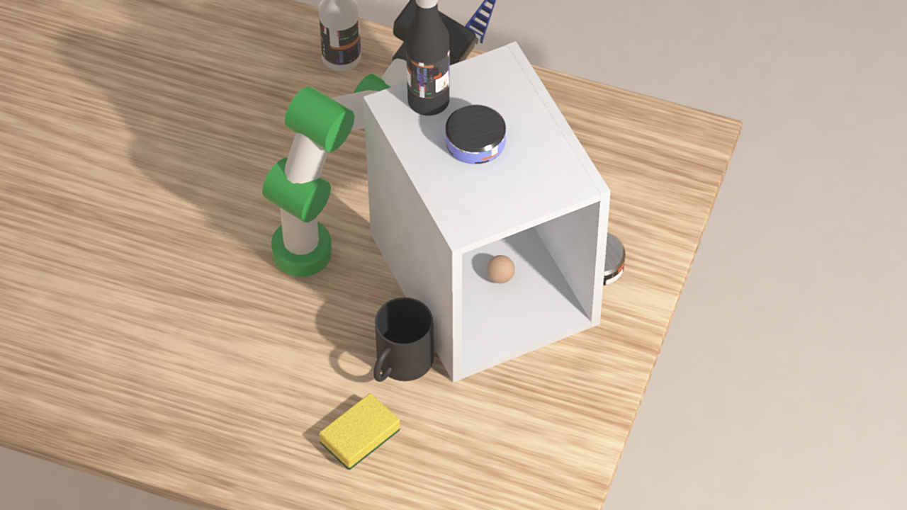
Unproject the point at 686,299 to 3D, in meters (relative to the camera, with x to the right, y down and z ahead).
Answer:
(0.437, 0.083, 4.729)

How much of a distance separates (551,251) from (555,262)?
0.72 inches

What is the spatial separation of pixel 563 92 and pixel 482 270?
0.379 metres

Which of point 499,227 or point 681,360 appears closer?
point 499,227

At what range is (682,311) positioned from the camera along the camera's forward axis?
15.465ft

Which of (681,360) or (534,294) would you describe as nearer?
(534,294)

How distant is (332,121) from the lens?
11.814ft

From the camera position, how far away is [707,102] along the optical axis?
196.98 inches

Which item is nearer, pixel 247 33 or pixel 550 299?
pixel 550 299

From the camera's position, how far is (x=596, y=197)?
3.484 m

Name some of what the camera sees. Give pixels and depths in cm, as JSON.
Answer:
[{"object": "sponge", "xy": [359, 431], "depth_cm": 361.6}, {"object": "mug", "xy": [403, 340], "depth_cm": 373.6}]

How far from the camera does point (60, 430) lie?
365.3 cm

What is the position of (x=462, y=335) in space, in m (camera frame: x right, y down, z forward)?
(0.013, 0.119, 3.728)

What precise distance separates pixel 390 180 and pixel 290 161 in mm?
160

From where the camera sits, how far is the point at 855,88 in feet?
16.475

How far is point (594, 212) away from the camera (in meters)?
3.540

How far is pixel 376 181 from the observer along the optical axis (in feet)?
12.120

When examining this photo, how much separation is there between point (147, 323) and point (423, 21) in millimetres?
682
